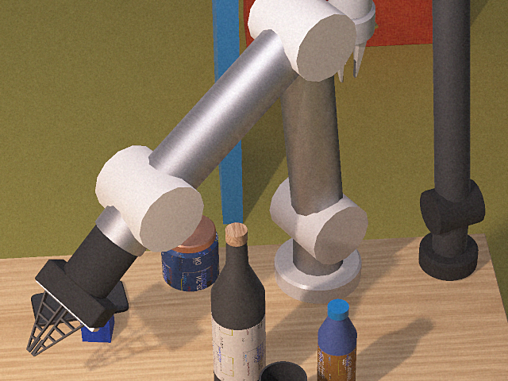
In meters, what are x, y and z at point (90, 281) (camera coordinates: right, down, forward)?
(-0.222, 0.123, 2.241)

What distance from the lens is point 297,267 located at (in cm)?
256.1

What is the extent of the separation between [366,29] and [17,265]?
2.223ft

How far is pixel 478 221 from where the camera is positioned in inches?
100.04

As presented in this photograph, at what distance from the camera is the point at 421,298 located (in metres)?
2.558

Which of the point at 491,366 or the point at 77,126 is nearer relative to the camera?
the point at 491,366

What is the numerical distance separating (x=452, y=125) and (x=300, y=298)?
36.0cm

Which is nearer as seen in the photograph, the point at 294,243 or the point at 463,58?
the point at 463,58

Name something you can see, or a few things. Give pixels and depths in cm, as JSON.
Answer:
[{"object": "bottle", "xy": [238, 313], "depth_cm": 227.5}]

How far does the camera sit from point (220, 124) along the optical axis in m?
2.230

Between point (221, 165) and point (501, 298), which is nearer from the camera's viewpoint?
point (501, 298)

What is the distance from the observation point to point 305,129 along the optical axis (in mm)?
2355

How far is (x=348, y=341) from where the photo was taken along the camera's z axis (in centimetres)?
231.2

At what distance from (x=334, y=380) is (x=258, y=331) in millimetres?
137

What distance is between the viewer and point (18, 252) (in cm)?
377.1

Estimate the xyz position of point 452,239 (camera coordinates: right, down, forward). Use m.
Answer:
(0.305, 0.075, 2.553)

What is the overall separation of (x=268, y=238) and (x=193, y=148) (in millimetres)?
1587

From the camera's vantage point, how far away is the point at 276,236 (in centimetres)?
380.3
